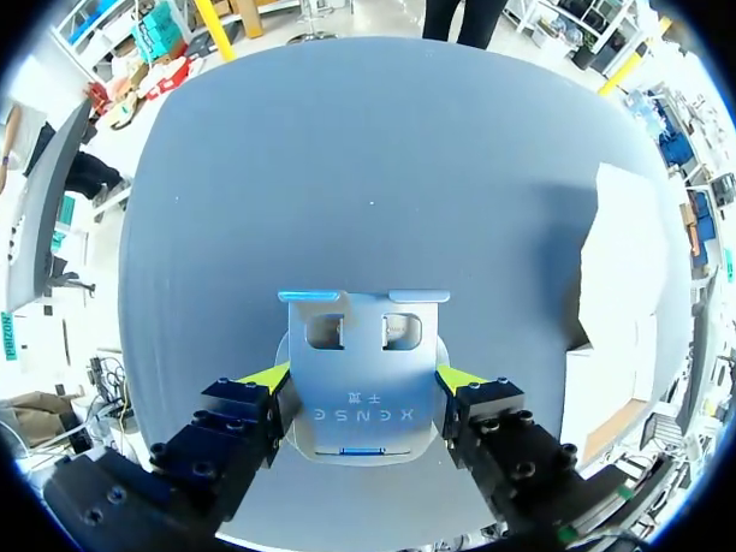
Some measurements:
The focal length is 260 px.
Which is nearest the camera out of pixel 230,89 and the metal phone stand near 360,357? The metal phone stand near 360,357
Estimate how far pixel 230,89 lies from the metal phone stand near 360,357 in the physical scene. 35.5 centimeters
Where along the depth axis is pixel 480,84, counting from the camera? 23.9 centimeters
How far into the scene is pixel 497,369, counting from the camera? 19.9 centimeters
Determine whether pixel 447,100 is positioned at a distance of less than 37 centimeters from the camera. Yes
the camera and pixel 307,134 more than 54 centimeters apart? No
